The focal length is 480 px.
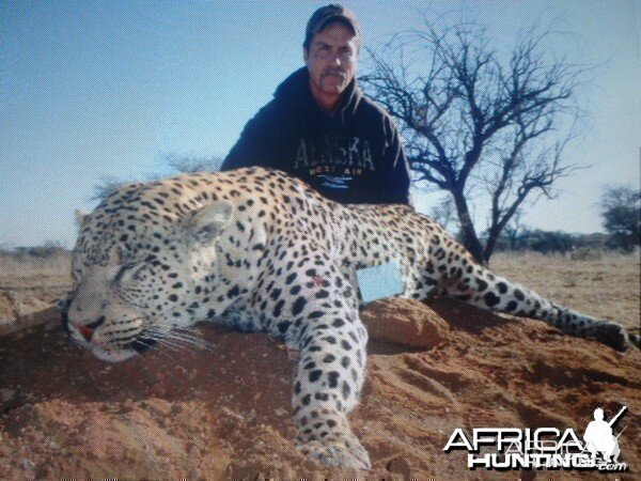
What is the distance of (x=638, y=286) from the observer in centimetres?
649

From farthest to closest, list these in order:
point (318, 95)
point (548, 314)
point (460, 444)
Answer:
point (318, 95) > point (548, 314) > point (460, 444)

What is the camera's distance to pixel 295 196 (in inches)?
109

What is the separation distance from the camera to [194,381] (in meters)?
1.96

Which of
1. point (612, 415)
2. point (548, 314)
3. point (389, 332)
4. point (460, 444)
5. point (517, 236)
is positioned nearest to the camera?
point (460, 444)

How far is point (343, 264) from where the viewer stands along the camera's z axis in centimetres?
289

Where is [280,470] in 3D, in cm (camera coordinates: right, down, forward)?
(-12, 67, 138)

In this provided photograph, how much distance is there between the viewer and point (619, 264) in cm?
1056

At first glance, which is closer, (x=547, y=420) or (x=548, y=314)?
(x=547, y=420)

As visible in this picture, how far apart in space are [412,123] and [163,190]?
283 inches

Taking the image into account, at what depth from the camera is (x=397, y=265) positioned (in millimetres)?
3350

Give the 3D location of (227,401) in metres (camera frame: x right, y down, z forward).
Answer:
(-0.36, 0.62, 1.83)

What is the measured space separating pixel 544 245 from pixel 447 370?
16.9 m

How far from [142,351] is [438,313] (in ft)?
7.13

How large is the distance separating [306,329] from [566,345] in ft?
6.27

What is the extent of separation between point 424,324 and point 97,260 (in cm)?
177

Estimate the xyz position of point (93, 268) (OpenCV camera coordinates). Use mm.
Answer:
(-943, 118, 1988)

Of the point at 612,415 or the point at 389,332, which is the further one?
the point at 389,332

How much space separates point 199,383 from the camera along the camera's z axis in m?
1.95

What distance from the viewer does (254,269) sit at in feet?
7.71

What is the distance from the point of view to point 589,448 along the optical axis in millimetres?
1712

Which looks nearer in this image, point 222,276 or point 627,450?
point 627,450

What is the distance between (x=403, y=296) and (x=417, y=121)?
6197 mm
